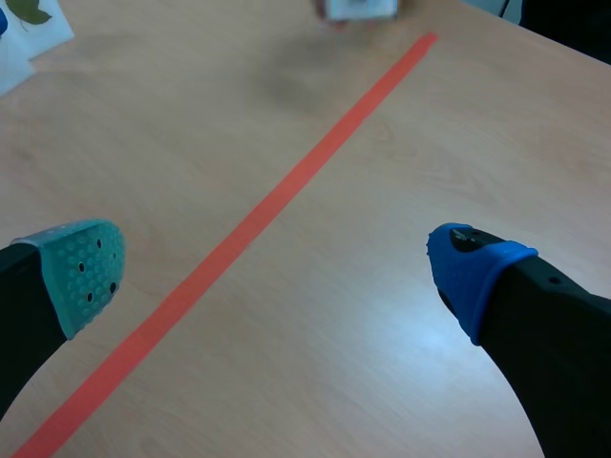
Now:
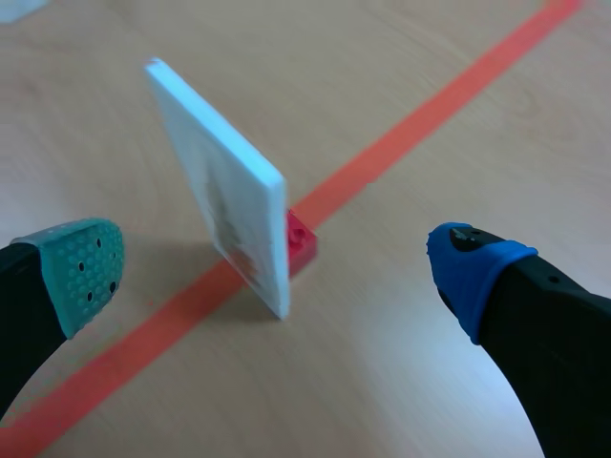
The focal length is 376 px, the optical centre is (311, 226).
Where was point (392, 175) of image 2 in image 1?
[306, 192]
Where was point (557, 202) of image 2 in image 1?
[406, 197]
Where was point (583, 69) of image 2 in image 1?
[419, 108]
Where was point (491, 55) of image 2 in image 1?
[362, 102]
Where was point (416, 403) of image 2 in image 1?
[335, 325]
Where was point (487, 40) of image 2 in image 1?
[359, 91]
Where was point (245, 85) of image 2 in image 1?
[195, 138]
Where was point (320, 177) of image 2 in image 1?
[258, 199]
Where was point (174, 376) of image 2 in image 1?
[185, 338]
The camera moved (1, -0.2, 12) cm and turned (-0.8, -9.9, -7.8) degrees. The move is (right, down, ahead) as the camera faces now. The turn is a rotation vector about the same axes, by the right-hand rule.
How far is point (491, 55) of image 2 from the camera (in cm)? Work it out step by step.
In image 1: (362, 102)
Lens distortion: small
With the camera's turn undone = (362, 102) rotated by (0.8, 9.9, 7.8) degrees = (449, 104)
Disparity in y = 104 - 55 = 49 px
Pixels from centre = 104 - 226 = -122 px
Depth = (focal length × move down - pixels from centre × move ahead) / disparity = (376 × (-0.2) - (-122) × 12) / 49 = (-75.2 - (-1464)) / 49 = 1388.8 / 49 = 28.3 cm
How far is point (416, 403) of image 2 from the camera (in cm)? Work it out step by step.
In image 1: (335, 325)
Lens distortion: small
With the camera's turn undone = (335, 325) rotated by (0.8, 9.9, 7.8) degrees = (387, 329)
Disparity in y = 329 - 403 = -74 px
Pixels from centre = 329 - 226 = 103 px
Depth = (focal length × move down - pixels from centre × move ahead) / disparity = (376 × (-0.2) - 103 × 12) / (-74) = (-75.2 - 1236) / (-74) = -1311.2 / (-74) = 17.7 cm
